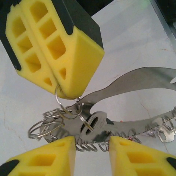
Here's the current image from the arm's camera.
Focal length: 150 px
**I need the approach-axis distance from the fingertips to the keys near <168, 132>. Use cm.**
10.7

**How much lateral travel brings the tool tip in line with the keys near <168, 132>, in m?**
0.120 to the right

